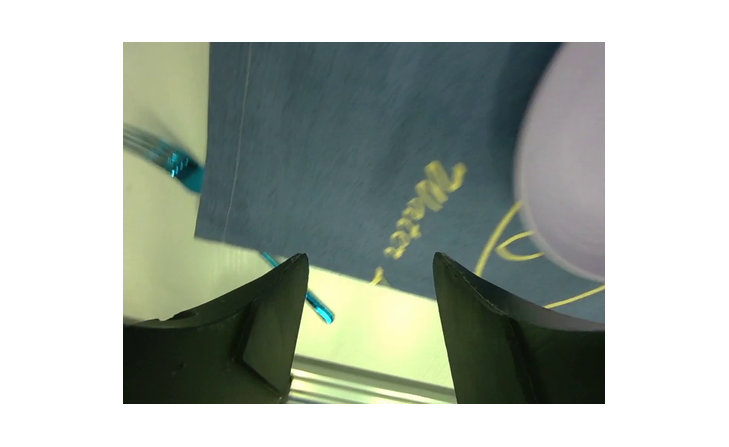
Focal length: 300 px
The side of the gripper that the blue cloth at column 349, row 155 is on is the left.
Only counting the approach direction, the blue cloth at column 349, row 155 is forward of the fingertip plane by 7 centimeters.
